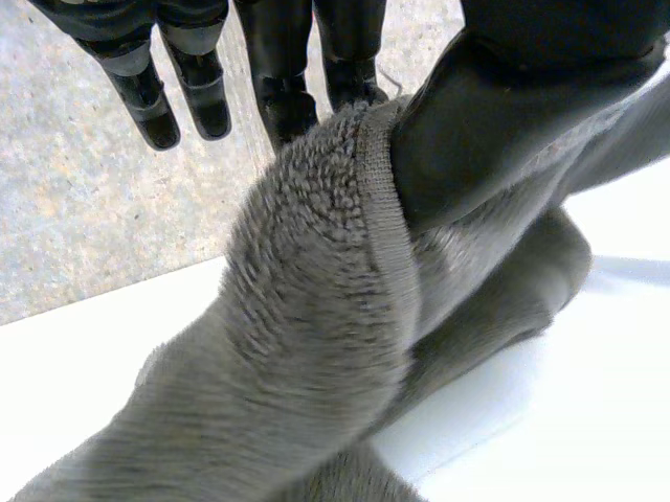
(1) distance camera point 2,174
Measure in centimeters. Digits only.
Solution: 54.3
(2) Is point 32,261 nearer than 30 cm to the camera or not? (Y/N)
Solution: N
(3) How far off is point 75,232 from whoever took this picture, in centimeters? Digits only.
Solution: 59.3
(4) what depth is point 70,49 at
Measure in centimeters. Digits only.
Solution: 54.3
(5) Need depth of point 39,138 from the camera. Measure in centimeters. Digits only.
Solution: 55.1
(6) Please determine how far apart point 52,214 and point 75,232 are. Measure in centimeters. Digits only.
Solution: 3.7
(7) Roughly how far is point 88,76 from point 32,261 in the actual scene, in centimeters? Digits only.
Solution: 27.2
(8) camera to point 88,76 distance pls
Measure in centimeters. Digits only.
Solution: 55.8
